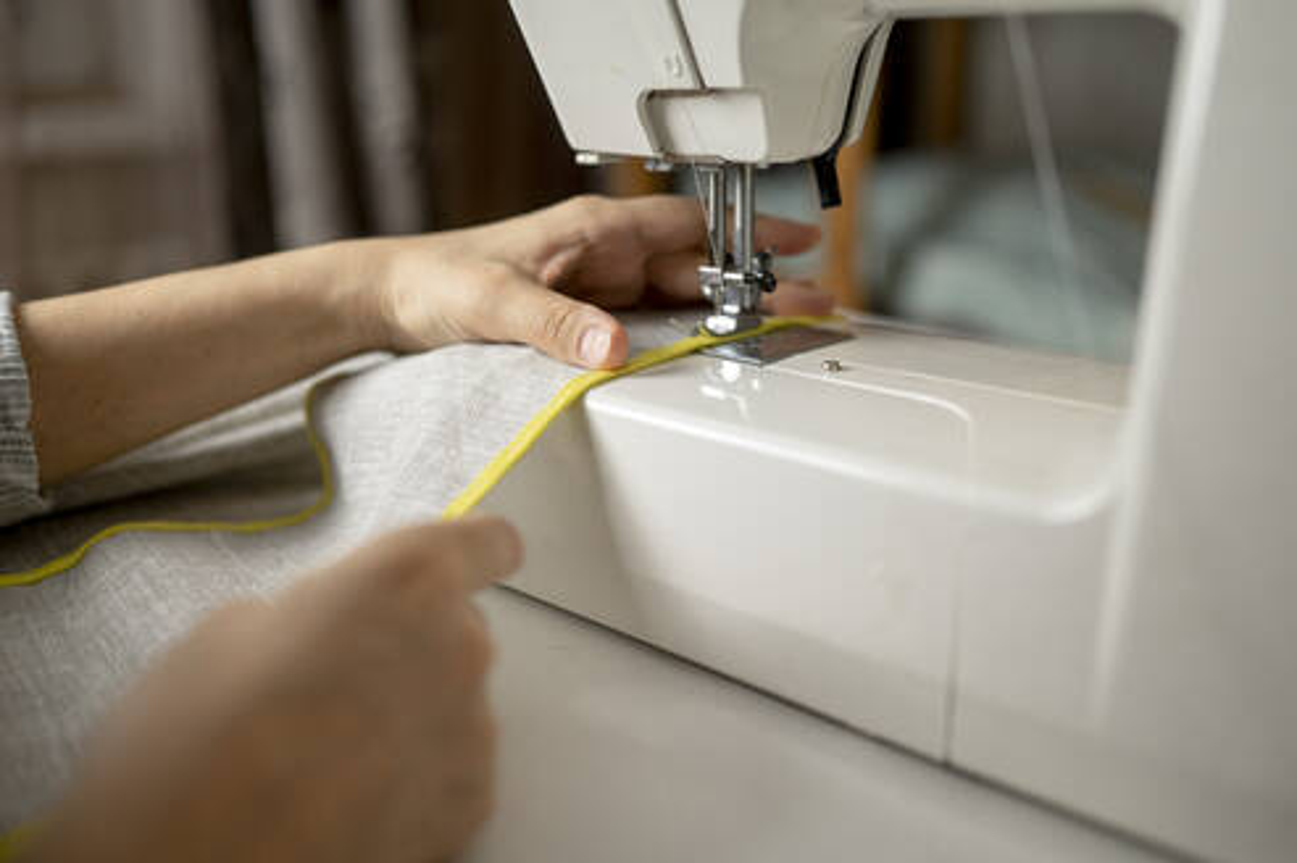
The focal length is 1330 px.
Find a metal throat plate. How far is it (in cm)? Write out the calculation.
Location: (777, 345)
Edge pixels: (706, 353), (848, 335)
Size in the image = √((848 - 706)² + (353 - 335)²) = 143 px
Real size ≈ 6.0 cm
Distance from the camera = focal length × real size / size in the image = 1330 × 6.0 / 143 = 55.8 cm
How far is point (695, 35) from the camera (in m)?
0.50
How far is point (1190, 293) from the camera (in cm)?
36.6
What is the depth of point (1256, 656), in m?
0.38
